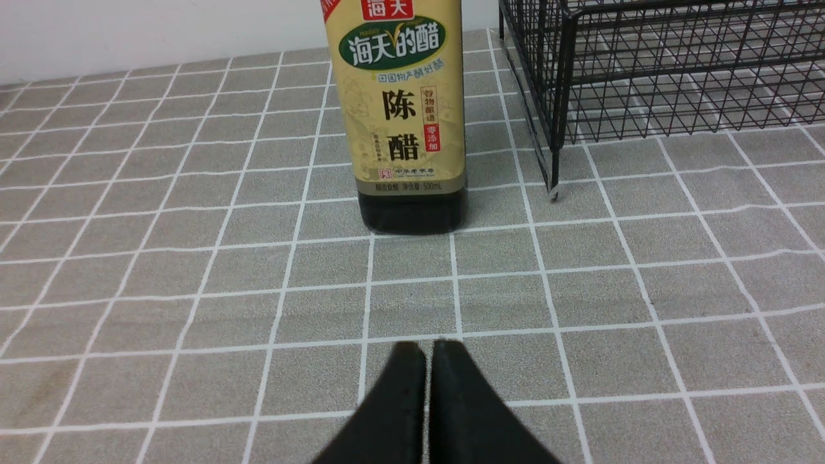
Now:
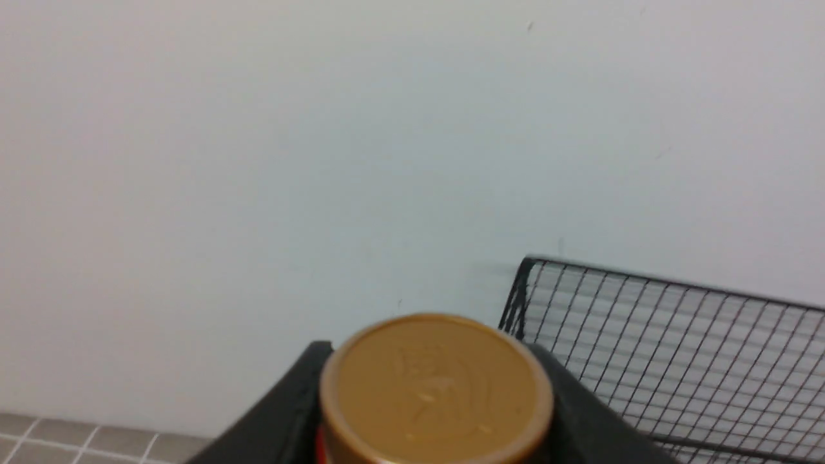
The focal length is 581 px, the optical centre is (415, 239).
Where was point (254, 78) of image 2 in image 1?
out of view
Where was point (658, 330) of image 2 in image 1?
out of view
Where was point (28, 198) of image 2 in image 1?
out of view
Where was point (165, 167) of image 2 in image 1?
out of view
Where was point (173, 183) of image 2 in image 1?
out of view
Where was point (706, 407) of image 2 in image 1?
out of view
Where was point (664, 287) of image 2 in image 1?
out of view
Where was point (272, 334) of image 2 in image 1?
out of view
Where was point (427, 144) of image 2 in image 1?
out of view
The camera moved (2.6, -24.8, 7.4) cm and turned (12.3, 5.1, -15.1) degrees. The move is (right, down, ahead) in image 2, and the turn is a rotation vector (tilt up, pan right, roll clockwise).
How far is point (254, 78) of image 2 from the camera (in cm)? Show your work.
In image 1: out of view, so can't triangulate
Estimated depth ~ 34.4 cm
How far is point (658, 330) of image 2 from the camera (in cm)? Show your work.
In image 1: out of view, so can't triangulate
Estimated depth ~ 43.4 cm
